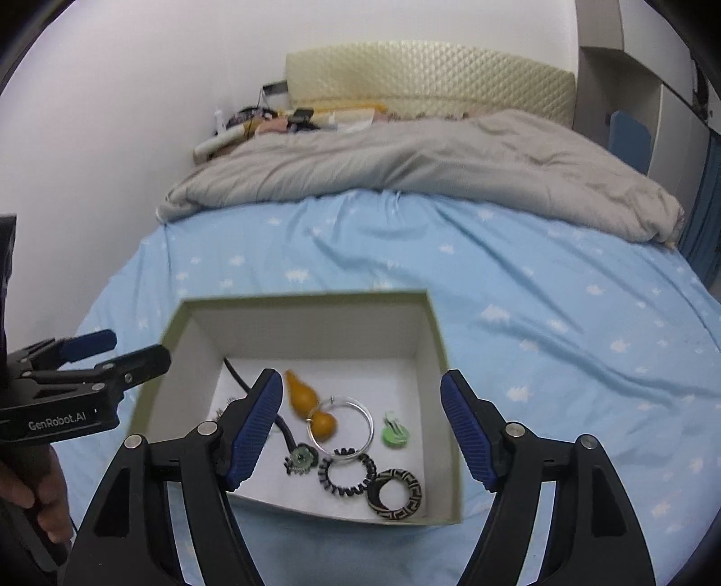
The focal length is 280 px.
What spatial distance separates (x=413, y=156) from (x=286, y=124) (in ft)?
2.984

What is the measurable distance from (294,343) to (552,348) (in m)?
0.310

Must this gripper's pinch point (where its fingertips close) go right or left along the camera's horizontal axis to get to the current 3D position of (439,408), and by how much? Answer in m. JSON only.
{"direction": "right", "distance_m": 0.060}

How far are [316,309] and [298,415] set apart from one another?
0.112 m

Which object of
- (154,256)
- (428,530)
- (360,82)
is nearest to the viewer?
(428,530)

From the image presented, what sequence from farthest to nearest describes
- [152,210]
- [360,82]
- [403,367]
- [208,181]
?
[360,82], [152,210], [208,181], [403,367]

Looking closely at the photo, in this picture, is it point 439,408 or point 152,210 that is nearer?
point 439,408

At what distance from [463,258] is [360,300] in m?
0.250

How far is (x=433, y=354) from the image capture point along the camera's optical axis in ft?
0.706

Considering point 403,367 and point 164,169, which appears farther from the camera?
point 164,169

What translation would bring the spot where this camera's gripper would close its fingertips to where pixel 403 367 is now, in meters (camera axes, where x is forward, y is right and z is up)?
(0.166, 0.048, -0.037)

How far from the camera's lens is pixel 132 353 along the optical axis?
0.374ft

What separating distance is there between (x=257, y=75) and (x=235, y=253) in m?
1.628

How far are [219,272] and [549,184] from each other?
728mm

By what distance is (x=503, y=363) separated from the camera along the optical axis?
282 mm

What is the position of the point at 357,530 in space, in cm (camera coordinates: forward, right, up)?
(17.7, -0.1, -19.7)

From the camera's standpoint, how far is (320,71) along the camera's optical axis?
1.185m

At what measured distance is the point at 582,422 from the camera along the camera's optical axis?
21.4cm

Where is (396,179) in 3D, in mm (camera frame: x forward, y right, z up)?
(570, 84, 269)

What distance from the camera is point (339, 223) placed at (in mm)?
504

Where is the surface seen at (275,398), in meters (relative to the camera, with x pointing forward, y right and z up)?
(0.105, -0.034, -0.040)

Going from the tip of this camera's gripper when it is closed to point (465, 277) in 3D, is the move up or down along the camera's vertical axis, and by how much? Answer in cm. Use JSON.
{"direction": "up", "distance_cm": 7.0}

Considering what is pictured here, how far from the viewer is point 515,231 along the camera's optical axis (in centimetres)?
45.8

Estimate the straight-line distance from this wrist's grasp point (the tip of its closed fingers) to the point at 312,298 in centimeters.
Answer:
12.3

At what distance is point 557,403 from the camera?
0.779 feet

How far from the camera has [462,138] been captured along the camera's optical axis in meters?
0.723

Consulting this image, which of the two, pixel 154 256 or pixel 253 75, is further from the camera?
pixel 253 75
